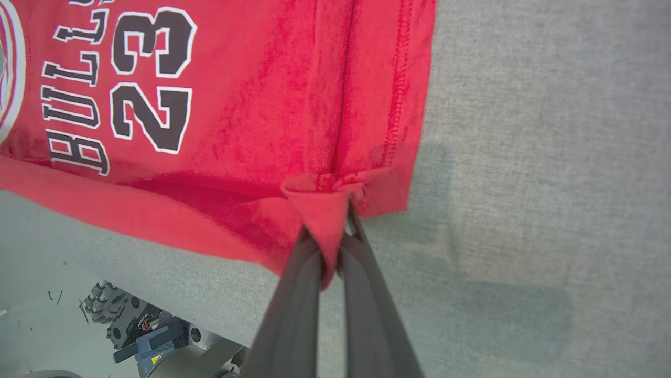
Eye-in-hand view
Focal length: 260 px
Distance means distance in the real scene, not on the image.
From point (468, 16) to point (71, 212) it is 30.4 cm.
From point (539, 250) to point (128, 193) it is 25.1 cm.
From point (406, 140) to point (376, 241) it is 5.4 cm.
